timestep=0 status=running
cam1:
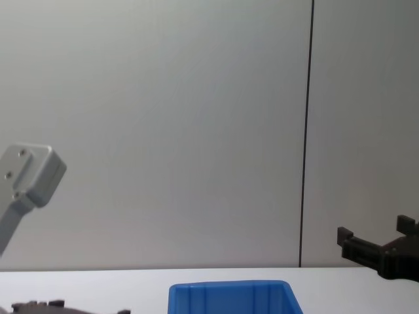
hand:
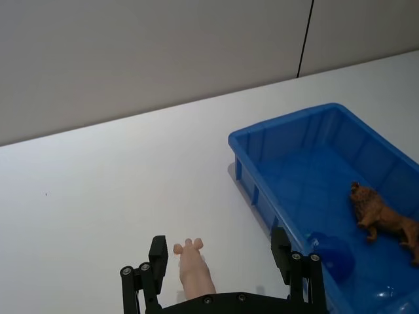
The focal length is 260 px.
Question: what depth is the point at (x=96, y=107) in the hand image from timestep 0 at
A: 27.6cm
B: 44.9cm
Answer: B

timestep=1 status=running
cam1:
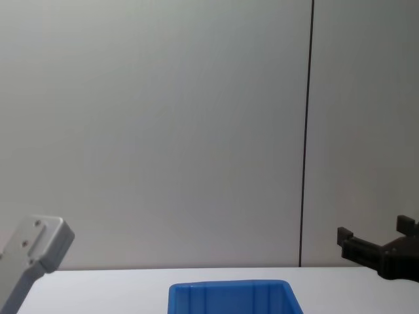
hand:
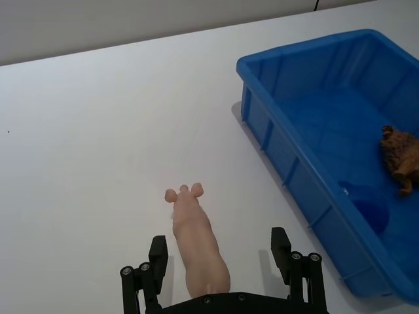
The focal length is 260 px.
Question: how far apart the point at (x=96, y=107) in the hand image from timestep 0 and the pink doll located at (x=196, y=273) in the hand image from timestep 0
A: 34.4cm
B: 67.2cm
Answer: A

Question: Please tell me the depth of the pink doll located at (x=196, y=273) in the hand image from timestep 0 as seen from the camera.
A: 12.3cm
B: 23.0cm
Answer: B

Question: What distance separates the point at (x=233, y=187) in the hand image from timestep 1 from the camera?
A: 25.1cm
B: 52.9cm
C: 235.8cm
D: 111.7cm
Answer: A

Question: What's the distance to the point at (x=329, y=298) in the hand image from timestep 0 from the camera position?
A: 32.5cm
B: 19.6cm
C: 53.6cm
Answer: B

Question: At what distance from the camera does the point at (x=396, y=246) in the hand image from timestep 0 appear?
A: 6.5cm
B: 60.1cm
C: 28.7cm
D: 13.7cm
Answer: C

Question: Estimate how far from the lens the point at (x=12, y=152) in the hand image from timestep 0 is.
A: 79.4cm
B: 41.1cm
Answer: B

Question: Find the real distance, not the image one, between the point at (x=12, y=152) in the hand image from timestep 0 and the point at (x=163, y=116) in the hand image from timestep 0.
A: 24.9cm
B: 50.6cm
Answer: A

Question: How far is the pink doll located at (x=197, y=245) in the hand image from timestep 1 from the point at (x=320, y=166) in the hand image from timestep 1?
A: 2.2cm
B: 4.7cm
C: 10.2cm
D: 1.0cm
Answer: C

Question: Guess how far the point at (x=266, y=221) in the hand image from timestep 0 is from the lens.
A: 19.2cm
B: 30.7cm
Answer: B

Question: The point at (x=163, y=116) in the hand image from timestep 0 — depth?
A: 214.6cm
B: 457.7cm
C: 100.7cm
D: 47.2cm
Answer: D

